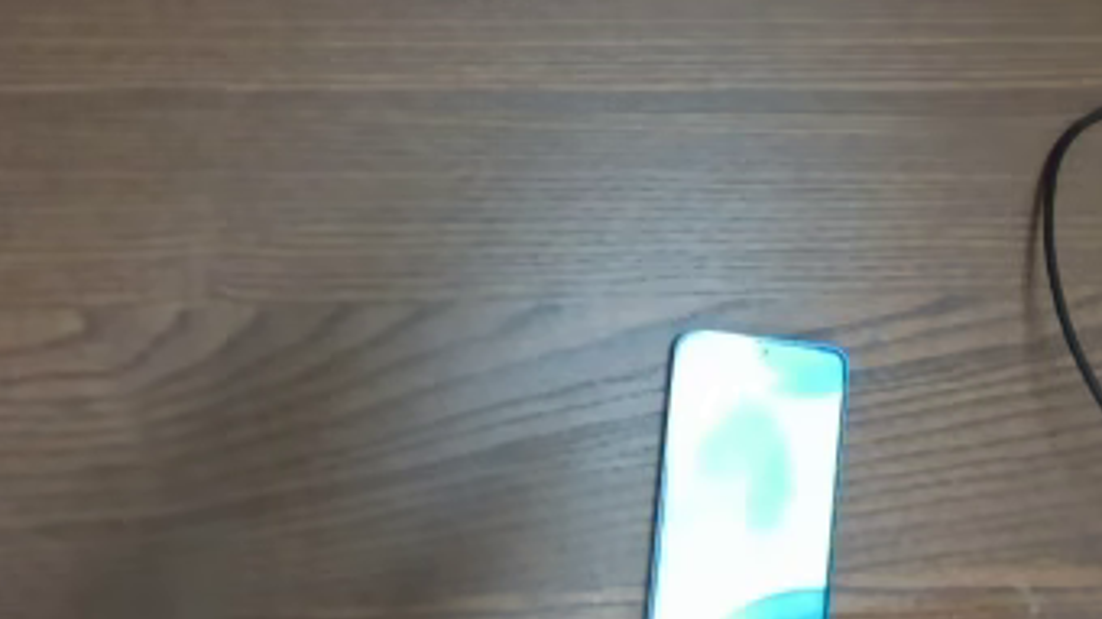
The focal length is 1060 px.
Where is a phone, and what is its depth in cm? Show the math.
Location: (753, 422)
Edges: (659, 521), (830, 538)
Size in the image = √((830 − 659)² + (538 − 521)²) = 172 px
Physical size ≈ 7.3 cm
Depth = focal length × physical size ÷ size in the image = 1060 × 7.3 ÷ 172 = 45.0 cm
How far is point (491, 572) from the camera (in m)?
0.429
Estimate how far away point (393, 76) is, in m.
0.444
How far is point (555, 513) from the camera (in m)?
0.435
